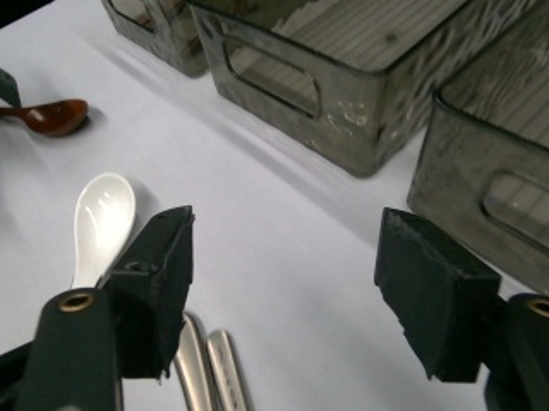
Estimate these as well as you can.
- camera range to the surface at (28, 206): 25.9 centimeters
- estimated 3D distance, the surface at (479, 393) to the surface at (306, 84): 21.9 centimeters
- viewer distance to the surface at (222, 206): 23.3 centimeters
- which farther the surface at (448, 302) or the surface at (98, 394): The surface at (448, 302)
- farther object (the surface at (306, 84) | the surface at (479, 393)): The surface at (306, 84)
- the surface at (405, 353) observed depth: 17.2 centimeters
